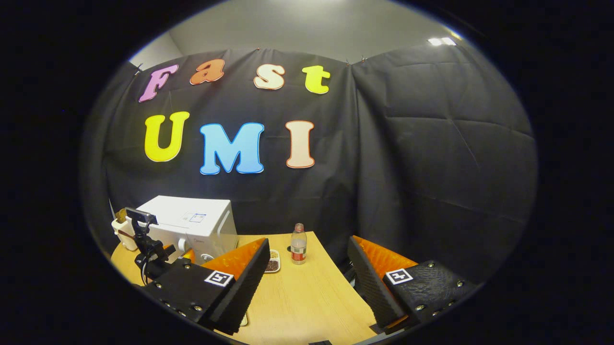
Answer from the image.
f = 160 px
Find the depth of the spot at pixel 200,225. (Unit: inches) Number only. 13.8
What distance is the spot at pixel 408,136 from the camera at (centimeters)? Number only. 55.1
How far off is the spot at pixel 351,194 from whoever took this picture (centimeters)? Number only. 86.0
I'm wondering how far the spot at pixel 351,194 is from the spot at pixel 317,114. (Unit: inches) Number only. 22.3
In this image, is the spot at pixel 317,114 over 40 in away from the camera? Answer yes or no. no
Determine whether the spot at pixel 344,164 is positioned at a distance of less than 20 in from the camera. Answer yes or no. no
